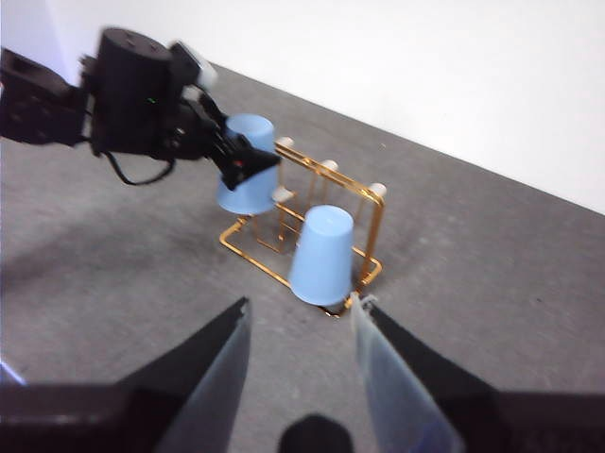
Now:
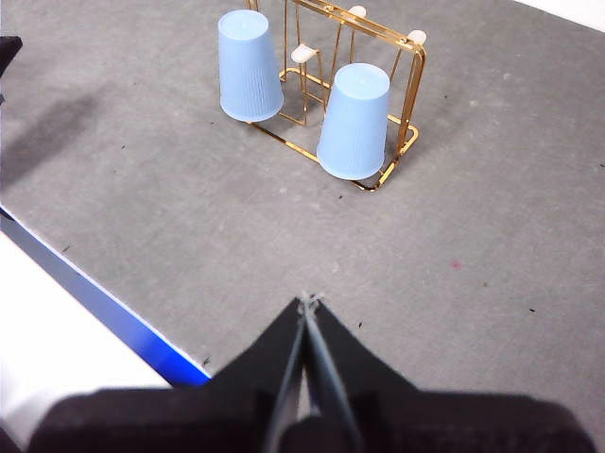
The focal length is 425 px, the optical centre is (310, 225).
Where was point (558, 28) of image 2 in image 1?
[492, 181]
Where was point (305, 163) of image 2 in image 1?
[274, 287]
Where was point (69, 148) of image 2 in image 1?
[44, 267]
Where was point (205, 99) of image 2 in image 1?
[184, 227]
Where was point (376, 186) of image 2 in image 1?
[340, 312]
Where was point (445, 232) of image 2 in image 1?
hidden
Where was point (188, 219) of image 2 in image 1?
[153, 341]
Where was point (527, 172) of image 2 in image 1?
[474, 304]
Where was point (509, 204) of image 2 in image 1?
[460, 334]
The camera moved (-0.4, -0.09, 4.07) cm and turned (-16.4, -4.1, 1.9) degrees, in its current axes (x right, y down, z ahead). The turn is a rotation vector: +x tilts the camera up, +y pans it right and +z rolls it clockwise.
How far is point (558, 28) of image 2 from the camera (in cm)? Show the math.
Same point in image 1: (492, 181)
Lens distortion: small
With the camera's turn undone = (492, 181) rotated by (16.4, 4.1, -1.9) degrees = (542, 39)
Shift in x = 542 - 558 = -16 px
Pixels from centre = 542 - 310 = 232 px
Depth = (focal length × move right - pixels from centre × move ahead) / shift = (425 × (-0.4) - 232 × 4.07) / (-16) = (-170 - 944.24) / (-16) = -1114.24 / (-16) = 69.6 cm
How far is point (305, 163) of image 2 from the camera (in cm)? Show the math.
Same point in image 1: (274, 287)
Lens distortion: small
With the camera's turn undone = (274, 287) rotated by (16.4, 4.1, -1.9) degrees = (305, 165)
Shift in y = 165 - 163 = 2 px, too small to triangulate
Depth ≈ 55.7 cm
